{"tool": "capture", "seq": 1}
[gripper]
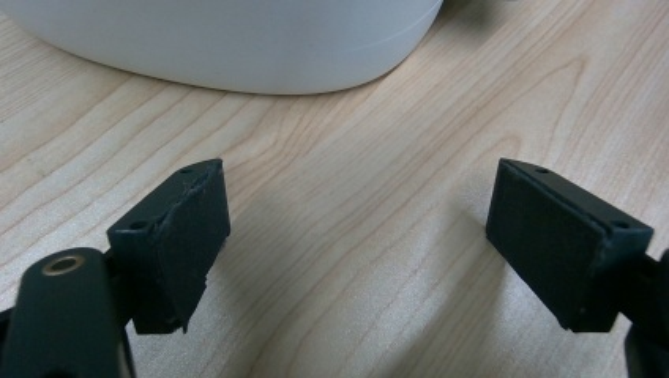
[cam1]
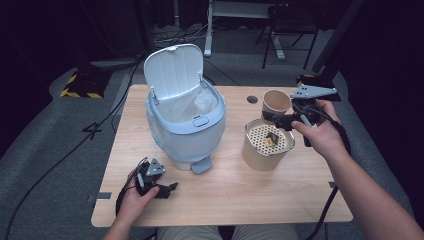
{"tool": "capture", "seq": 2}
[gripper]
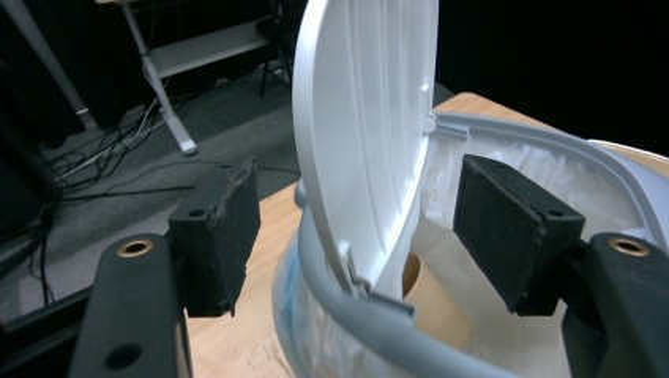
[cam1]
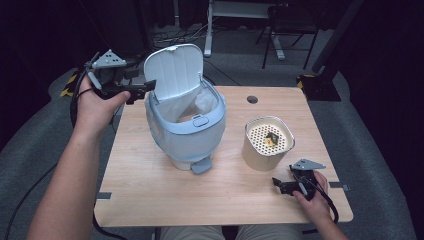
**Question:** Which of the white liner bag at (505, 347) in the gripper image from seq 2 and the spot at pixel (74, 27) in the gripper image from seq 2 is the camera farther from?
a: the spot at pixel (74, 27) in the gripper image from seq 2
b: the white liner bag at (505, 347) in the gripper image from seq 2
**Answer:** a

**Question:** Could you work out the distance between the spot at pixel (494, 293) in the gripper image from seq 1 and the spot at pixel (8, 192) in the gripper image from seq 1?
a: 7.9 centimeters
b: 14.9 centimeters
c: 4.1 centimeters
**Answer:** b

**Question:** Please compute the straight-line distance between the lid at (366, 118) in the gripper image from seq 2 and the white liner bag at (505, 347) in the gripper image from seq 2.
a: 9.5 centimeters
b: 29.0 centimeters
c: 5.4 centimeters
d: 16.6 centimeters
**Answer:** b

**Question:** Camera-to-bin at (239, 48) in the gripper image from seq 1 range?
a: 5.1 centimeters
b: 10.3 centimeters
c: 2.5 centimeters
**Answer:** b

